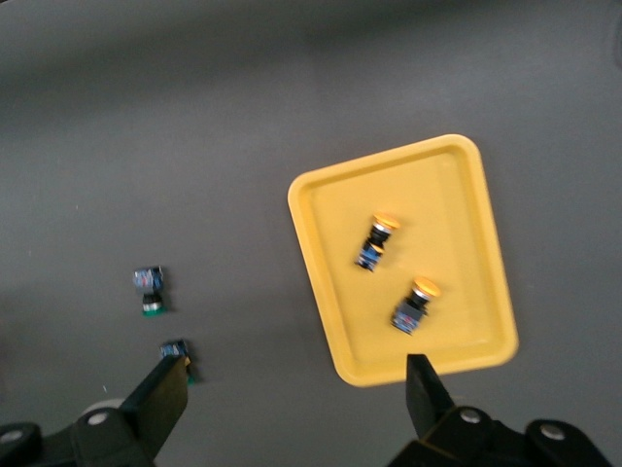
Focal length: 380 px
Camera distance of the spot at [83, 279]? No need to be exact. Roughly 66 cm.
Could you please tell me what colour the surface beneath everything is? The surface is grey.
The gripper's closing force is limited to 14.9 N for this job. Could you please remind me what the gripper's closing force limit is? The closing force limit is 14.9 N.
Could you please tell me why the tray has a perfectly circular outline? It's actually roughly rectangular, with rounded corners.
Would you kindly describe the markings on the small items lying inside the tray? Small printed labels with bluish areas.
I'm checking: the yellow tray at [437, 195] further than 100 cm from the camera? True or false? False.
